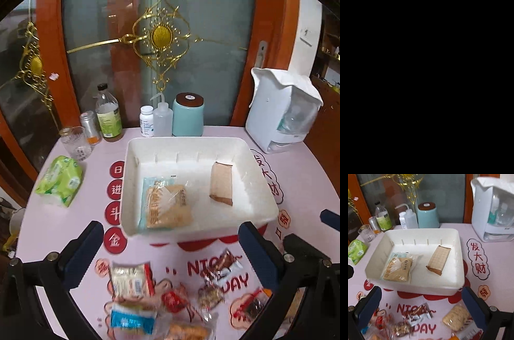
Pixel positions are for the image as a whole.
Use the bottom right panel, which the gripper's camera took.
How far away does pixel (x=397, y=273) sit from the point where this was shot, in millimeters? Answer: 345 mm
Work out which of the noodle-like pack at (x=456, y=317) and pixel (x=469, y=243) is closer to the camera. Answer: The noodle-like pack at (x=456, y=317)
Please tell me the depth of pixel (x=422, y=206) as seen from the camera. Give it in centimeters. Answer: 45.0 cm
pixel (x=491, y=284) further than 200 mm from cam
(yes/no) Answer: Yes
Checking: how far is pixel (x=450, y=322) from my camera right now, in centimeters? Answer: 23.4 cm
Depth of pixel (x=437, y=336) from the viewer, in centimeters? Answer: 23.2 cm
